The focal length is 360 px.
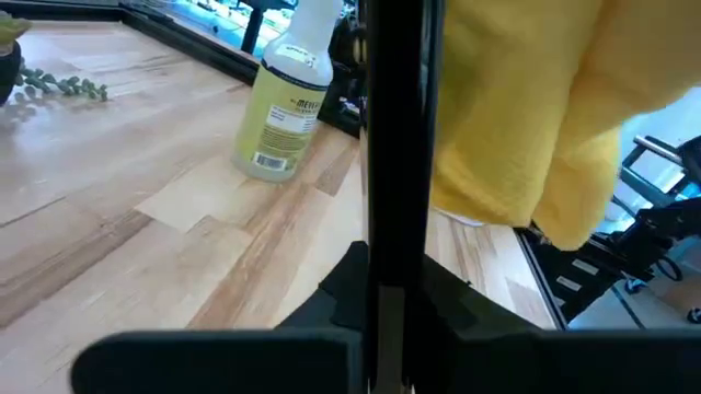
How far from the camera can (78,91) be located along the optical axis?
36.5 cm

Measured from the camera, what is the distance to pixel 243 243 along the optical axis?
0.968 ft

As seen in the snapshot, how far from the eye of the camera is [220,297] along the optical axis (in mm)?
244

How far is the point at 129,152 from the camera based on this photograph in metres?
0.327

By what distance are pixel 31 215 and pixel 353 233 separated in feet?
0.853

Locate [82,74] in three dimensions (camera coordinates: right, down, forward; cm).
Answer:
(-30.7, -14.3, 39.8)

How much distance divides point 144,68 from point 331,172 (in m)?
0.298

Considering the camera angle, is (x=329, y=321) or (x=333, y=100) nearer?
(x=329, y=321)

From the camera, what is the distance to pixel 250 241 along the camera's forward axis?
0.301m

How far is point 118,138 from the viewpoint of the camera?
33.6cm

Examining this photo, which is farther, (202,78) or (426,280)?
(202,78)

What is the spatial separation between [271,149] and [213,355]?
33.3 centimetres

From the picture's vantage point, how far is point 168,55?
1.844ft

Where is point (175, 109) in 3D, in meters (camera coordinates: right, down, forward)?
(-0.215, -0.110, 0.427)

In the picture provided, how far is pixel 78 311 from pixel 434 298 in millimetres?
216

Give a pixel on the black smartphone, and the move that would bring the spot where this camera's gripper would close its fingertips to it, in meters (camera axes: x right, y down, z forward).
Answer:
[395,164], offset (-0.002, -0.026, -0.043)

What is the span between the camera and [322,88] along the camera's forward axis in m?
0.333

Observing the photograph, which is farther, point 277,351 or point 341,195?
point 341,195
